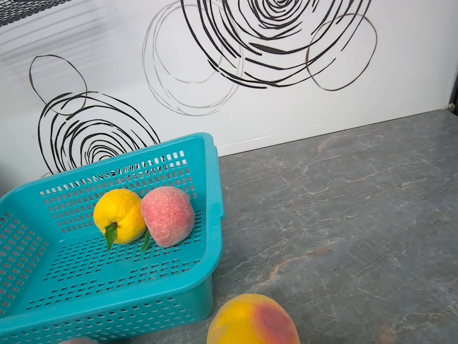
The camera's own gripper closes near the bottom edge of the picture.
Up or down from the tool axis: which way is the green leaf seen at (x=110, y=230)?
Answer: down
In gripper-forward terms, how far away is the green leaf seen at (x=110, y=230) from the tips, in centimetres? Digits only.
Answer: 22.9
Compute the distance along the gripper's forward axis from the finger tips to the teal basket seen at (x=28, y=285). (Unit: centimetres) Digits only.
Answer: 20.7
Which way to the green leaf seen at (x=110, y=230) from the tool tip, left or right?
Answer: left
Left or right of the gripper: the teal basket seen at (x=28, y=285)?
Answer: left
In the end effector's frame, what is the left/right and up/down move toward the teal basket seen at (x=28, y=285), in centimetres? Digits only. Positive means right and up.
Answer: (-29.3, -17.9)
